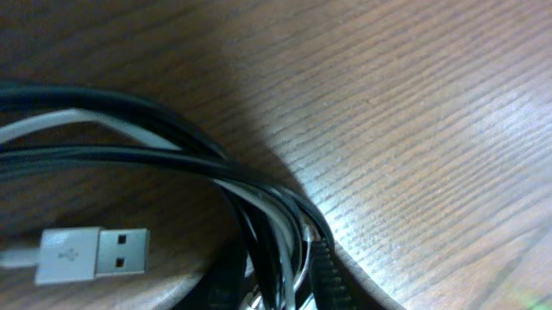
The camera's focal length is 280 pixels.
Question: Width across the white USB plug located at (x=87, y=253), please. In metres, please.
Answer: 0.016 metres.

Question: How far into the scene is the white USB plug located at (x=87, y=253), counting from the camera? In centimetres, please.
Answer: 7.9 centimetres.

